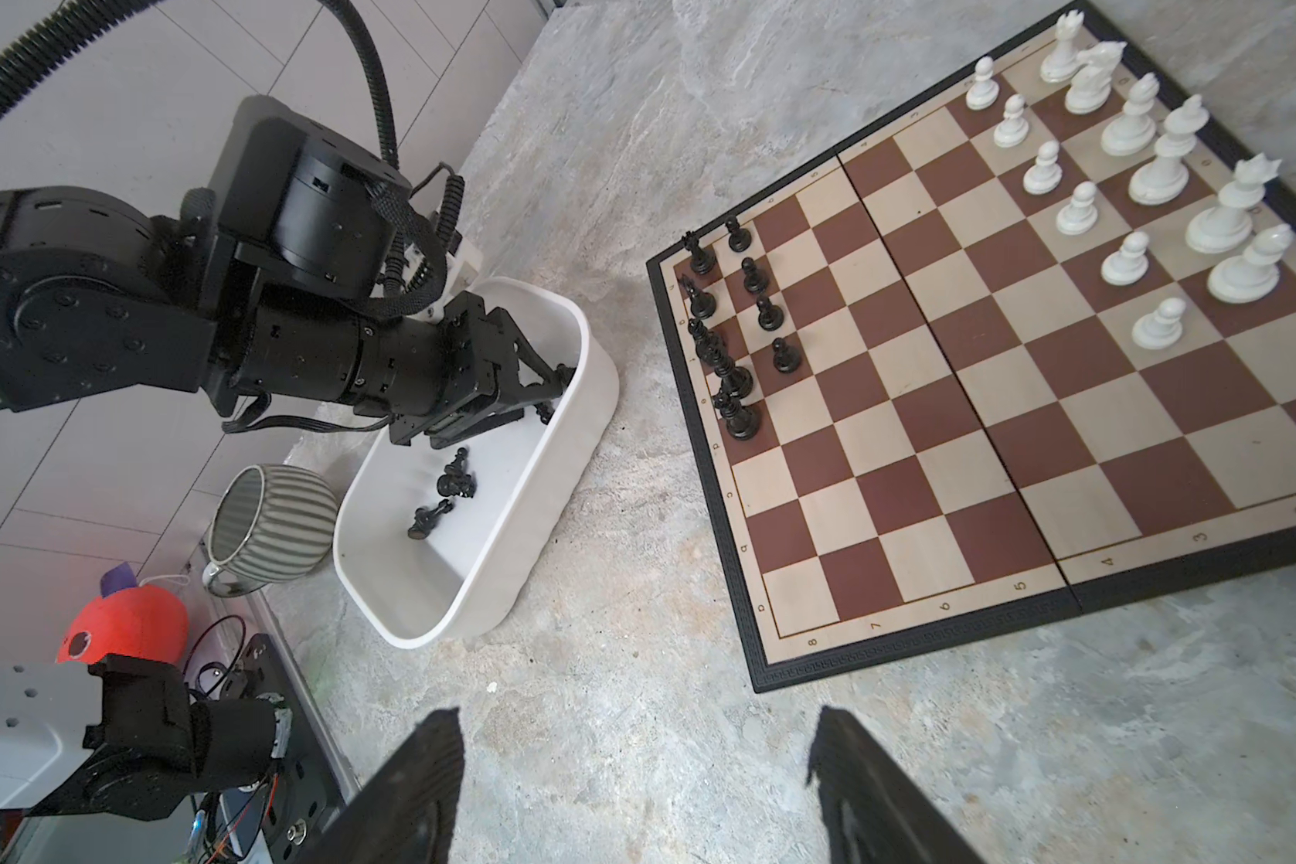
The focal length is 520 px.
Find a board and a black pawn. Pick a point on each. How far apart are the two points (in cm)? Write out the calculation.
Board: pixel (988, 473), depth ≈ 24.9 cm
Black pawn: pixel (787, 357), depth ≈ 31.0 cm
Offset across the image ≈ 9.9 cm
Depth offset = 31.0 - 24.9 = 6.1 cm
Total distance = √(offset across the image² + depth offset²) = √(9.9² + 6.1²) = 11.6 cm
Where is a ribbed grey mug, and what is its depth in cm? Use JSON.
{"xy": [267, 540], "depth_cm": 45.7}
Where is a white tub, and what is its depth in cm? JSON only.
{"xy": [432, 589], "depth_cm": 41.5}
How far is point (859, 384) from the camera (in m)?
0.292
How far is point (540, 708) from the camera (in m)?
0.346
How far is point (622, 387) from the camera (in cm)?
39.7
